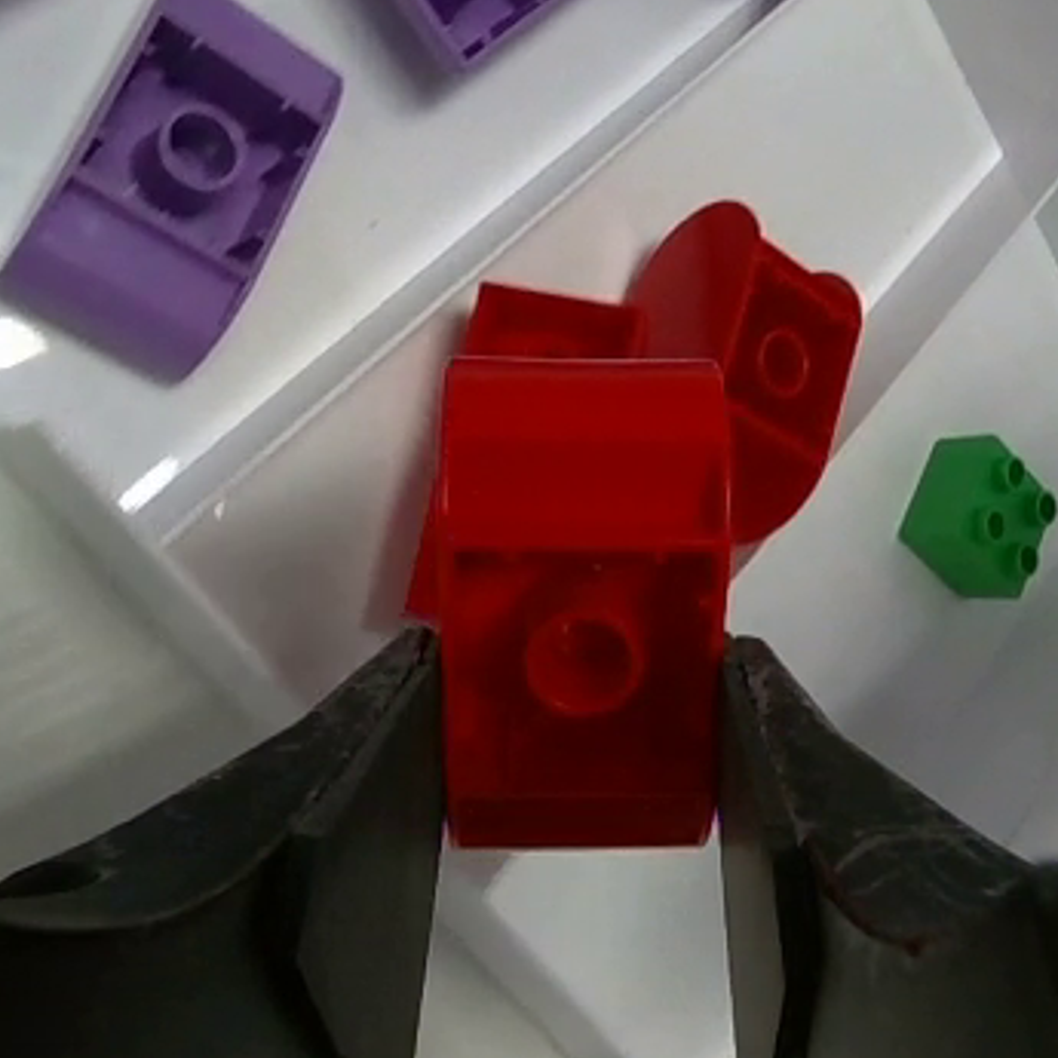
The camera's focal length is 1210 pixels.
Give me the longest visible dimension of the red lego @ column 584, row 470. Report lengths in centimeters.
The span of the red lego @ column 584, row 470 along its longest direction is 5.5 centimeters.
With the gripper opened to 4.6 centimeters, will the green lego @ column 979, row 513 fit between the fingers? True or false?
true
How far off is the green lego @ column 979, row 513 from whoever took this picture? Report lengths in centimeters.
The green lego @ column 979, row 513 sits 30.2 centimeters from the camera.
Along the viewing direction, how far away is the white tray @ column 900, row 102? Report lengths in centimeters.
In this image, the depth of the white tray @ column 900, row 102 is roughly 32.0 centimeters.
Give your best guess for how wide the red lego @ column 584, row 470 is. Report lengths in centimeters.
The real width of the red lego @ column 584, row 470 is roughly 3.1 centimeters.
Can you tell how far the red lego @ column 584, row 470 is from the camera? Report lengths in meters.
From where the picture was taken, the red lego @ column 584, row 470 is about 0.129 meters away.
